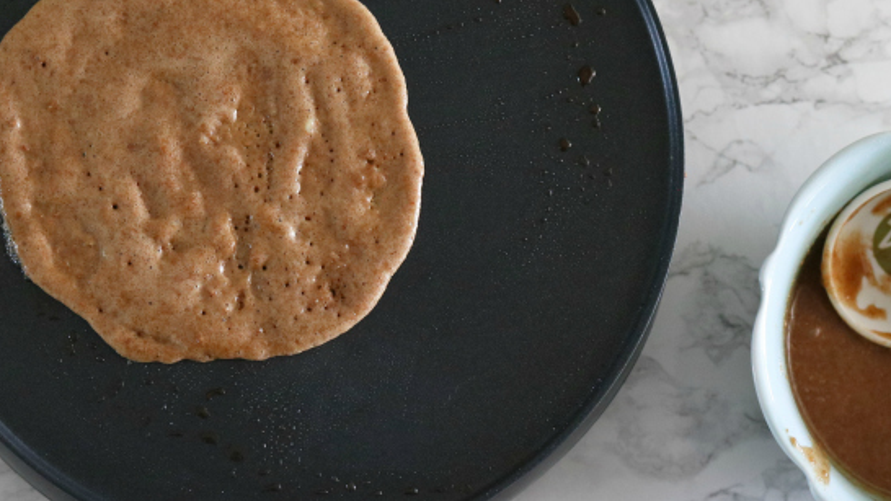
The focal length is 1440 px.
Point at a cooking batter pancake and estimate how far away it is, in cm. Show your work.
Position in the image: (203, 154)
Endpoints: (13, 30), (392, 271)
Apparent span = √((392 - 13)² + (271 - 30)²) = 449 px
True span ≈ 17.8 cm
Distance = focal length × true span / apparent span = 1440 × 17.8 / 449 = 57.1 cm
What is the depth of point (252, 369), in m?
0.559
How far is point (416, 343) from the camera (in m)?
0.559
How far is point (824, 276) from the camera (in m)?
0.575
